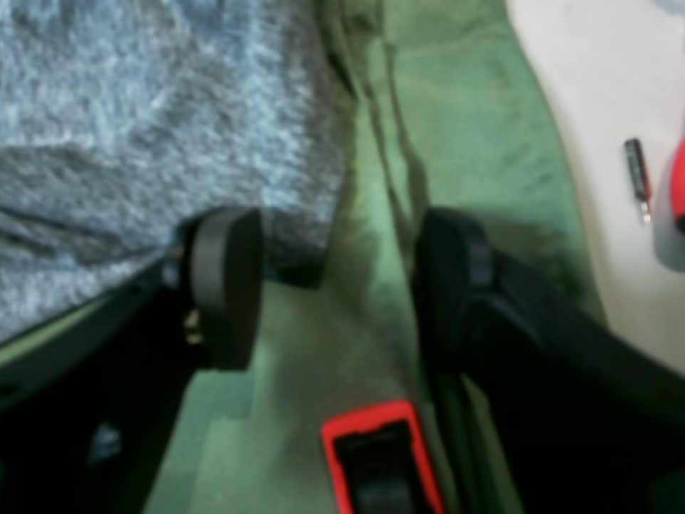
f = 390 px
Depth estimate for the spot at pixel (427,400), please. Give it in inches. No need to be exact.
It's roughly 4 inches from the lens.
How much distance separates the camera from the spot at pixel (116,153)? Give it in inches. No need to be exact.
5 inches or so.
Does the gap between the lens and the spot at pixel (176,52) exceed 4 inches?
yes
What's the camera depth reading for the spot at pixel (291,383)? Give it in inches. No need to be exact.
Depth: 5 inches.
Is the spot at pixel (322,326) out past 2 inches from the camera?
yes
